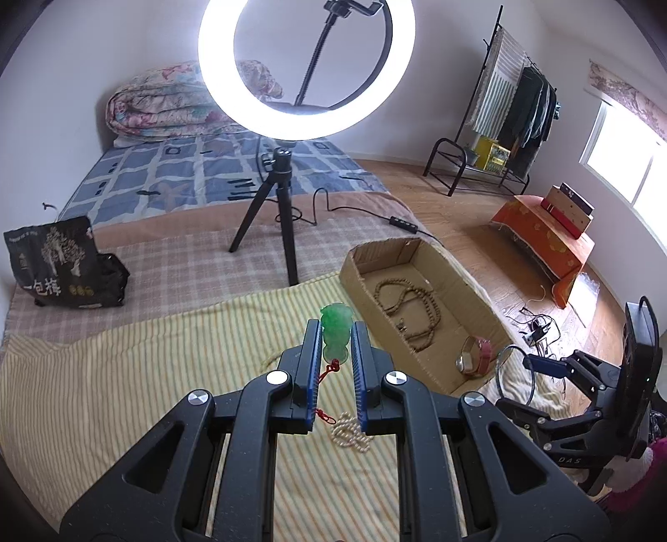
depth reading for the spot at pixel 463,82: 1591 millimeters
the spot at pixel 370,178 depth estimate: 801 millimeters
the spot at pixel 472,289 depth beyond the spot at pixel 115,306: 103 millimeters
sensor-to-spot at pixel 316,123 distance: 277 millimeters
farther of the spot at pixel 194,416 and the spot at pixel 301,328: the spot at pixel 301,328
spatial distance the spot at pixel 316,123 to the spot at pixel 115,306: 379 millimeters
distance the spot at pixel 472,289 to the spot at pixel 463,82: 2191 millimeters
